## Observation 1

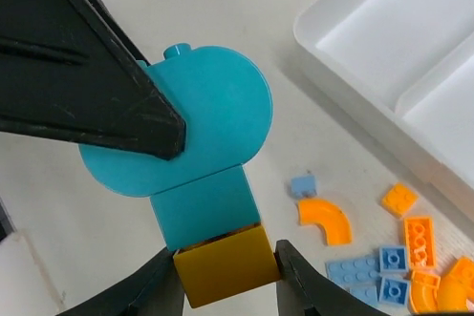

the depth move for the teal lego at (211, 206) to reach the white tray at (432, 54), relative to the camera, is farther
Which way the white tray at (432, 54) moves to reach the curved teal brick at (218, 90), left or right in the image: left.
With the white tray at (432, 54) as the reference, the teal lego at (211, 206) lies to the left in the picture.
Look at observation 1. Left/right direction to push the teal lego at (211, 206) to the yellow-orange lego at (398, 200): right.
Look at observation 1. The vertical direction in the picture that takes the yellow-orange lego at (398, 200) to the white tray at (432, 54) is up.
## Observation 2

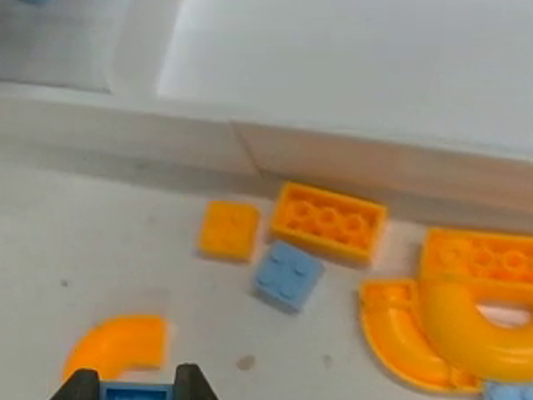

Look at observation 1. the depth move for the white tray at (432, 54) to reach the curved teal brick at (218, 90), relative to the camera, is closer
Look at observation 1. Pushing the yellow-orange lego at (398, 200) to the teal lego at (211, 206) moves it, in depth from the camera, closer
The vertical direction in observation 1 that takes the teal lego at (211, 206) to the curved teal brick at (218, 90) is up.
